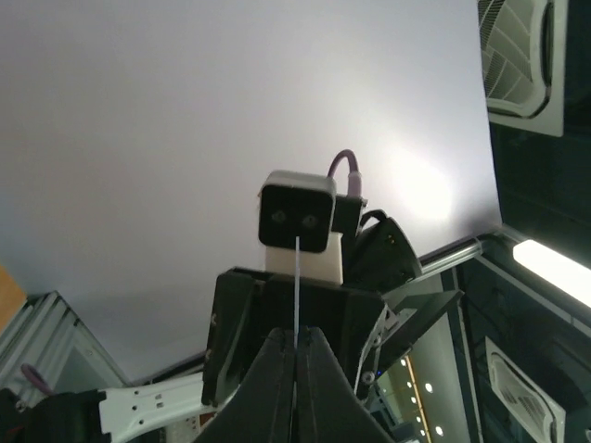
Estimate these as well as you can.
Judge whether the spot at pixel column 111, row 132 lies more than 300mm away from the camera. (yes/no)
yes

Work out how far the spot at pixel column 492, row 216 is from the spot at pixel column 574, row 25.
1733mm

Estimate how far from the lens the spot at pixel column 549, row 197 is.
2640mm

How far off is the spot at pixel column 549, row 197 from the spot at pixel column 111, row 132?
2981mm

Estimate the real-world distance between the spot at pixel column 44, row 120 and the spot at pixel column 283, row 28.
399mm

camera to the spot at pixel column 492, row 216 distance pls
847mm

